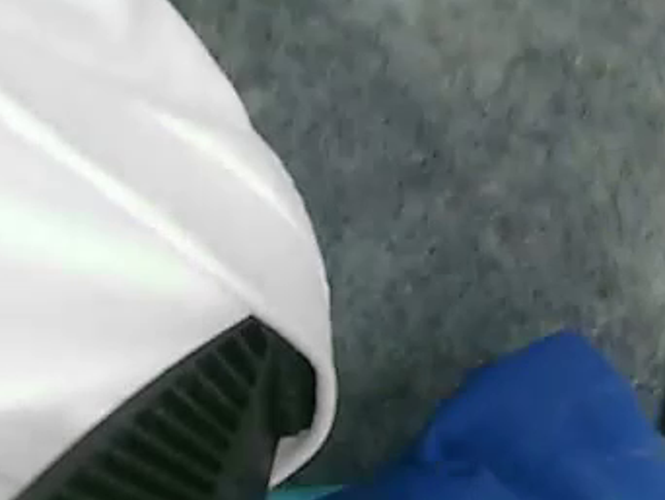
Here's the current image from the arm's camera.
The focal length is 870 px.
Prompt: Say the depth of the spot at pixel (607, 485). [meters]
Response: ~0.180 meters

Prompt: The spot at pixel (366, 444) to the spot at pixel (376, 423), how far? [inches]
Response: ~0.2 inches

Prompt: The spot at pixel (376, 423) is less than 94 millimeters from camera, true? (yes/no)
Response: No

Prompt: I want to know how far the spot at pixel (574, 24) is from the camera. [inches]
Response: ~8.4 inches

